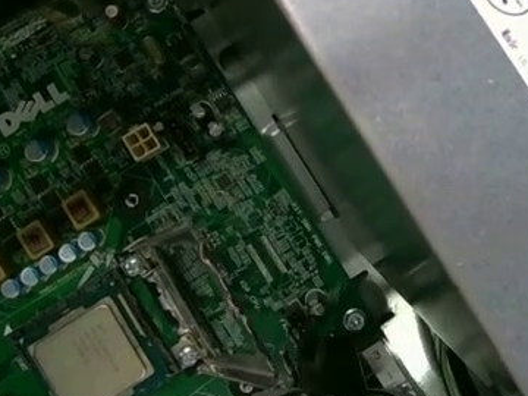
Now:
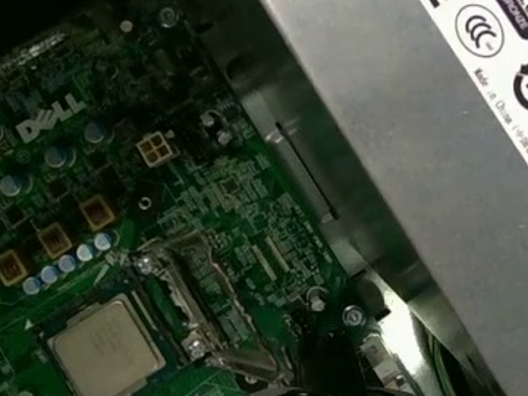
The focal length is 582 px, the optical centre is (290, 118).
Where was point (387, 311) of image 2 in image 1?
[391, 315]
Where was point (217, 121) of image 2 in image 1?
[209, 112]
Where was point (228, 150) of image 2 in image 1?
[220, 143]
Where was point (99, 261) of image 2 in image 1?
[83, 262]
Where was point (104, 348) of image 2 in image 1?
[89, 355]
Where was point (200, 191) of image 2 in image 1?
[191, 187]
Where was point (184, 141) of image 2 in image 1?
[173, 134]
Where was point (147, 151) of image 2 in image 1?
[133, 144]
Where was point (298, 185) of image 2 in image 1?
[296, 181]
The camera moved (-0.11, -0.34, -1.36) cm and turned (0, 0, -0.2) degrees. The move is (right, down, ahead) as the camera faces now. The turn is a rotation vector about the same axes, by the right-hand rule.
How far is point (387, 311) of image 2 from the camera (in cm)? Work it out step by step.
Same point in image 1: (391, 315)
Lens distortion: small
With the camera's turn undone = (391, 315) rotated by (0, 0, 0.2) degrees = (390, 315)
Parallax in y = 315 - 311 = 4 px, too small to triangulate
Depth ~ 22.6 cm
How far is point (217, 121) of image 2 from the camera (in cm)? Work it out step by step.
Same point in image 1: (209, 112)
Lens distortion: small
With the camera's turn undone = (209, 112) rotated by (0, 0, 0.2) degrees = (209, 112)
Parallax in y = 112 - 121 = -9 px, too small to triangulate
Depth ~ 21.9 cm
